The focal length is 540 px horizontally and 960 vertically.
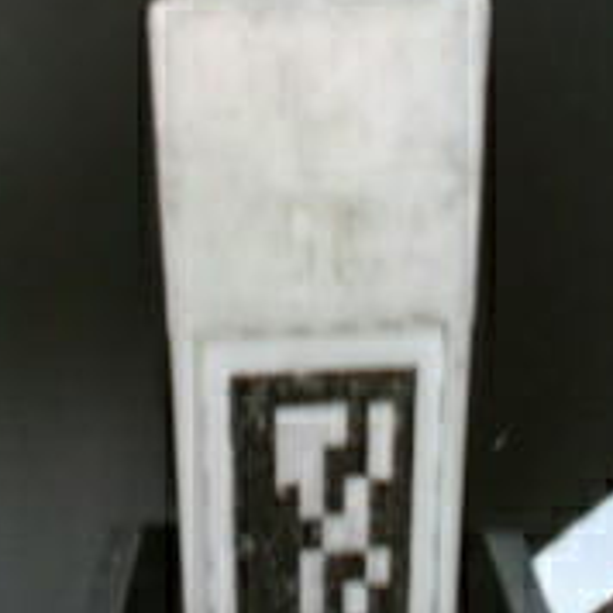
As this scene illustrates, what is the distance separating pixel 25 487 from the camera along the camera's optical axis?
0.099 meters

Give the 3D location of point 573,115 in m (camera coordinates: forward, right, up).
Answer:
(0.091, 0.044, 0.018)

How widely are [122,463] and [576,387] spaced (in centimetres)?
8.2

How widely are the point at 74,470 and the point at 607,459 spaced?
0.320ft

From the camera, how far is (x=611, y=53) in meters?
0.090

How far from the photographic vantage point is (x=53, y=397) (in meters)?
0.096

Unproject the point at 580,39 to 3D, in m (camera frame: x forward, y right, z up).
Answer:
(0.089, 0.044, 0.024)

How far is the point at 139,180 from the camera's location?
0.296ft

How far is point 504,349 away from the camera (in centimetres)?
9.8

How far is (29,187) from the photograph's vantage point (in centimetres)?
9.0

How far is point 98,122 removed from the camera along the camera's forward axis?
88 mm

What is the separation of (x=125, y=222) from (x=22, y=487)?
3.5cm

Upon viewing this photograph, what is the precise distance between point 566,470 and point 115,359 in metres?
0.082

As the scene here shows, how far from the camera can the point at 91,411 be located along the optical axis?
97 millimetres

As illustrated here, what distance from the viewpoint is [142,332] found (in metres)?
0.095

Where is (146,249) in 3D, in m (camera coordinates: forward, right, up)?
(0.092, -0.028, 0.005)

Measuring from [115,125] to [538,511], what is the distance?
0.085 m
